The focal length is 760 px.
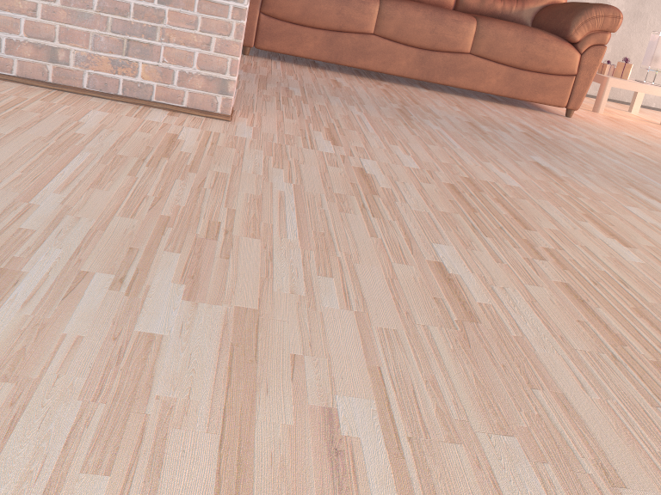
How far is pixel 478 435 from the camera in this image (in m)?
0.94

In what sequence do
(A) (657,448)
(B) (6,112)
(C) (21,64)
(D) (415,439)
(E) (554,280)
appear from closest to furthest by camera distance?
1. (D) (415,439)
2. (A) (657,448)
3. (E) (554,280)
4. (B) (6,112)
5. (C) (21,64)

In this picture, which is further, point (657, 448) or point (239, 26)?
point (239, 26)

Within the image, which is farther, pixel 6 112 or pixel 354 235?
pixel 6 112

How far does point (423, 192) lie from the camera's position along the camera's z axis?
2.05 metres

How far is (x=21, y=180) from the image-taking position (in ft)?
4.89

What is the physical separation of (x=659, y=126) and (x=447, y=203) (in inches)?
144

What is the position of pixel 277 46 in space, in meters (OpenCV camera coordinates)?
(-0.29, -1.11, 4.22)

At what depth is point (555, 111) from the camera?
15.4ft

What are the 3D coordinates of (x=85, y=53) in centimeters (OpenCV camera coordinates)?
(-75, -60, 233)

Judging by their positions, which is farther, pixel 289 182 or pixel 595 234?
pixel 595 234

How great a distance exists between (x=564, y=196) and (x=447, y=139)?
0.67 metres

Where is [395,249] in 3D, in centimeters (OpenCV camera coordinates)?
(13, 0, 155)

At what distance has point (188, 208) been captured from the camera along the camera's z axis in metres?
1.53

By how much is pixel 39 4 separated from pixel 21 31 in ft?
0.33

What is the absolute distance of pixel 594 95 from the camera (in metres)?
6.23

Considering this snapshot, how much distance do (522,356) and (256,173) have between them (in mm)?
929

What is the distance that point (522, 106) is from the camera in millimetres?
4548

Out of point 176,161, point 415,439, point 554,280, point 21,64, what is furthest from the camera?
point 21,64

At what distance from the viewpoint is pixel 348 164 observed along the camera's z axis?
219 cm

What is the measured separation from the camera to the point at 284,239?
4.84 feet

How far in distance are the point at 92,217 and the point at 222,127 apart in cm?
101

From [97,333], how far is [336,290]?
0.43 metres
